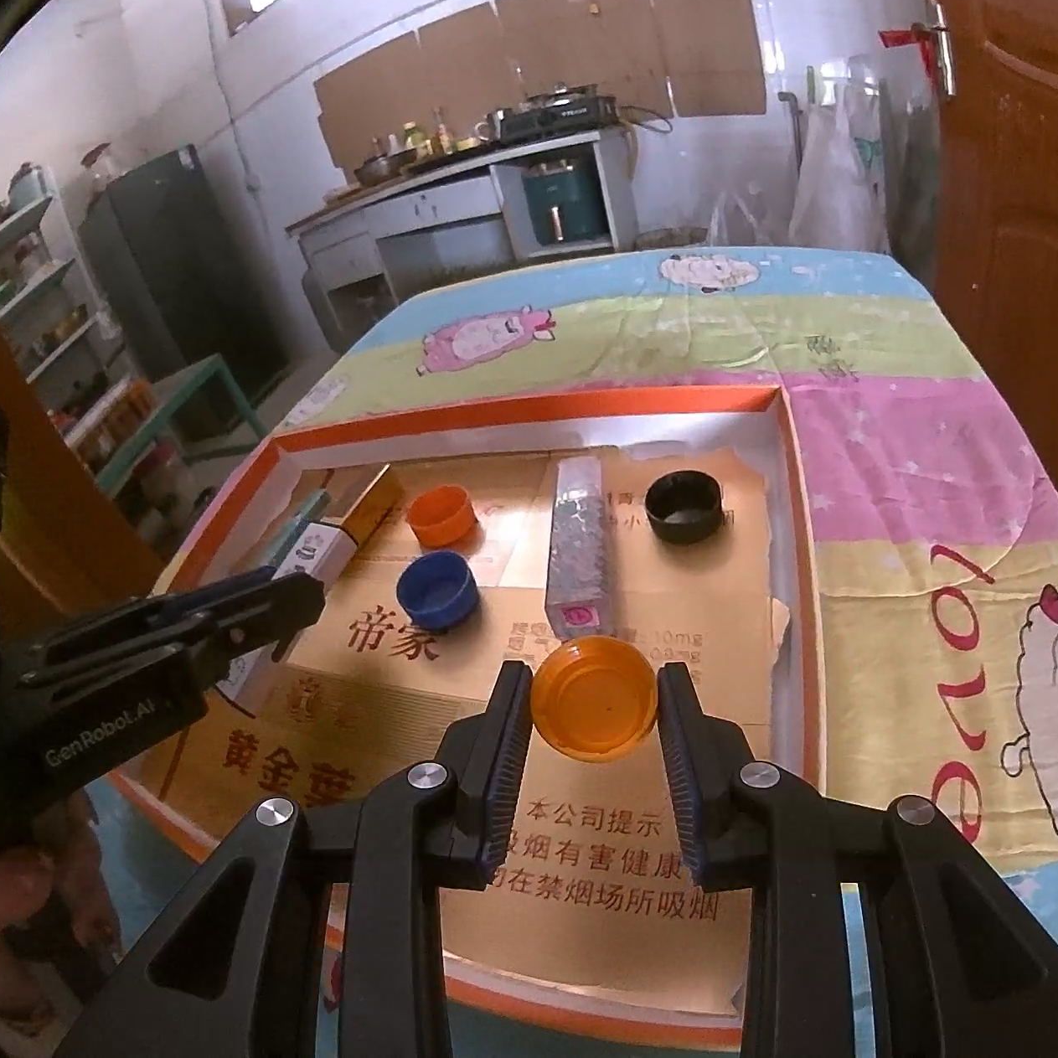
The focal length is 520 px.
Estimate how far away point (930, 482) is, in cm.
19.8
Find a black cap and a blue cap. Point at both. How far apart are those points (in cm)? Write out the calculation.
Black cap: at (684, 511), depth ≈ 20.3 cm
Blue cap: at (438, 590), depth ≈ 19.3 cm
Offset across the image ≈ 10.1 cm
Depth offset = 20.3 - 19.3 = 1.0 cm
Total distance = sqrt(offset across the image^2 + depth offset^2) = sqrt(10.1^2 + 1.0^2) = 10.1 cm
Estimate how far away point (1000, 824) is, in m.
0.103
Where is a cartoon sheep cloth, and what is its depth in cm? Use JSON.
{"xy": [471, 341], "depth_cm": 38.4}
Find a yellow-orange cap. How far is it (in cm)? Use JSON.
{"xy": [591, 700], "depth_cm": 11.8}
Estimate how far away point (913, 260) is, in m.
1.052
